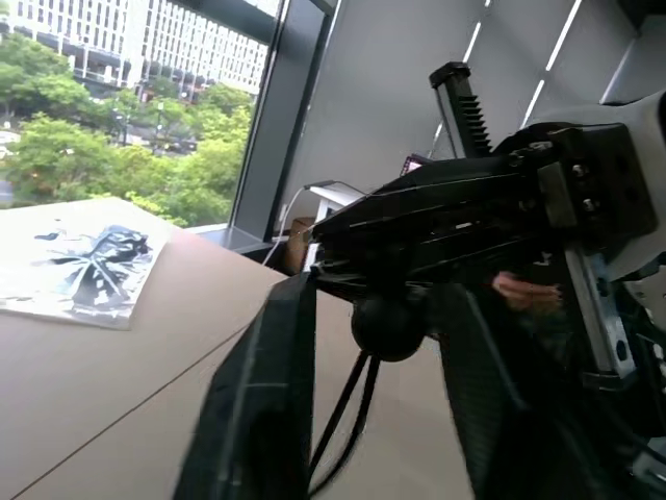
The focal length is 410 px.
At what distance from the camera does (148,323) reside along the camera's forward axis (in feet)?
1.42

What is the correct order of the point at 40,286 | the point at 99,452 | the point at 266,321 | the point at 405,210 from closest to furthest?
the point at 266,321, the point at 405,210, the point at 99,452, the point at 40,286

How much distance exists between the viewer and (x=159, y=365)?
379 mm

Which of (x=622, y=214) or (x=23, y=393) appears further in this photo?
(x=23, y=393)

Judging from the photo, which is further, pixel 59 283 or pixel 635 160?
pixel 59 283

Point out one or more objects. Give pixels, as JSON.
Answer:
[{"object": "cord", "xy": [351, 382]}]

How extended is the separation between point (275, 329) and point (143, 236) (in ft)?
1.98

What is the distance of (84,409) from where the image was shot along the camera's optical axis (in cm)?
30.8

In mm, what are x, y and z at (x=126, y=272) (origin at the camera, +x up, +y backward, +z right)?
(-25, -499, -252)

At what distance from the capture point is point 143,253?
561 mm

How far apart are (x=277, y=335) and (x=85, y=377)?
1.123ft

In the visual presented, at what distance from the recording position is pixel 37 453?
0.873 ft

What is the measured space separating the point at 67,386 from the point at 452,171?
34.5 cm

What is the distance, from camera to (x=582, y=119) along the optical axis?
136 millimetres

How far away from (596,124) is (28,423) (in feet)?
1.21

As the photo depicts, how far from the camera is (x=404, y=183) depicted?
106 millimetres

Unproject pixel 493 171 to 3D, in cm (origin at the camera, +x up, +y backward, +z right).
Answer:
(2.4, -12.1, 4.7)

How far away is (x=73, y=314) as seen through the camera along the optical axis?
402mm
